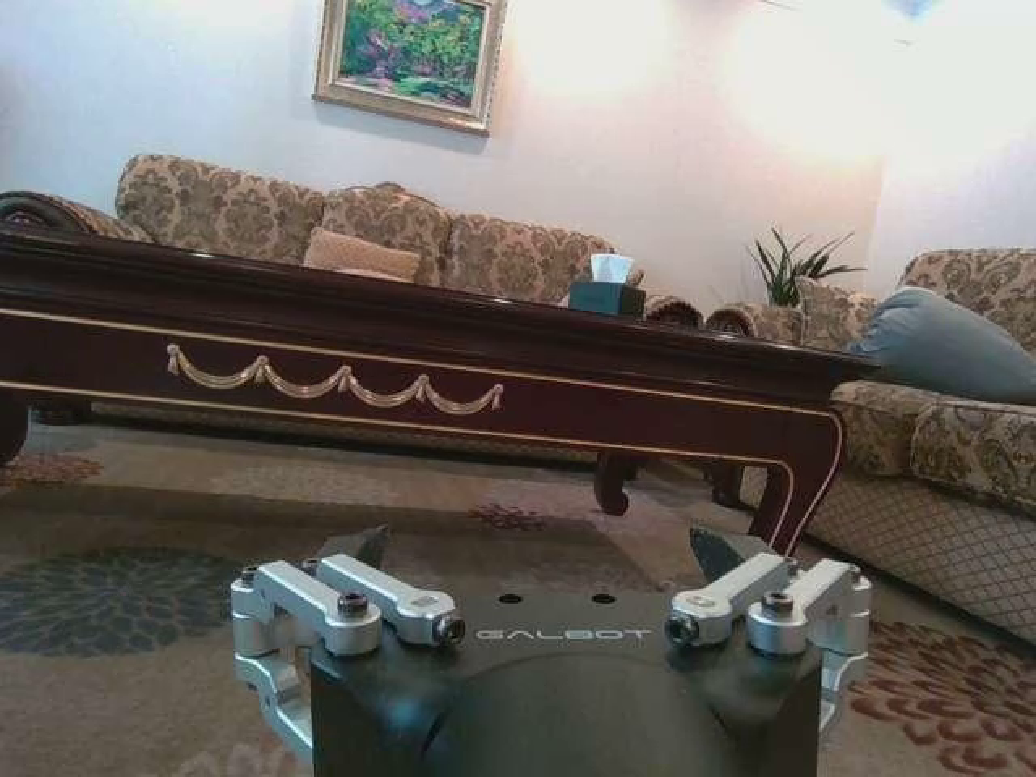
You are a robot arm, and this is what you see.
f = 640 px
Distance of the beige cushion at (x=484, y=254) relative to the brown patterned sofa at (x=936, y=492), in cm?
190 cm or so.

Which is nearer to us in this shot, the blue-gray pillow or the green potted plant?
The blue-gray pillow is in front.

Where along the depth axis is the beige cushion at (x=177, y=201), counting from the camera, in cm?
I'd estimate 245 cm.

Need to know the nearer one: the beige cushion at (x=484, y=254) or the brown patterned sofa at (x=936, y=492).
The brown patterned sofa is in front.

